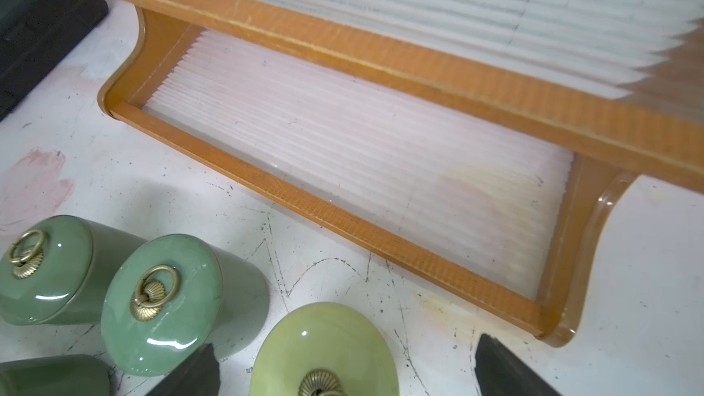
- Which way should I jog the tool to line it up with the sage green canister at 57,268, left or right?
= left
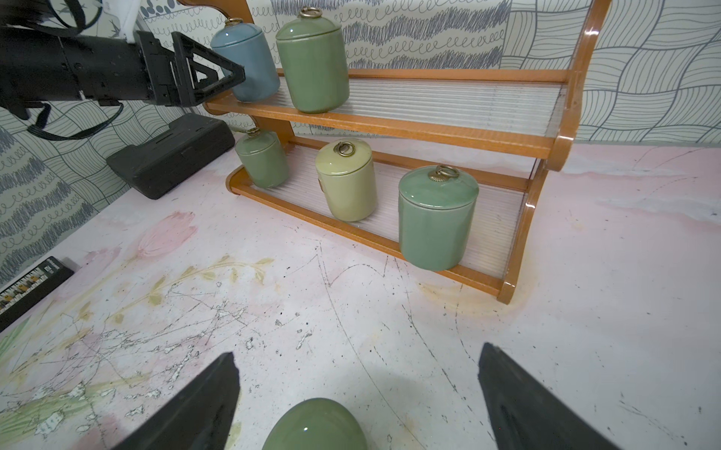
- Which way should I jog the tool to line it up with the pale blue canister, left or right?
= left
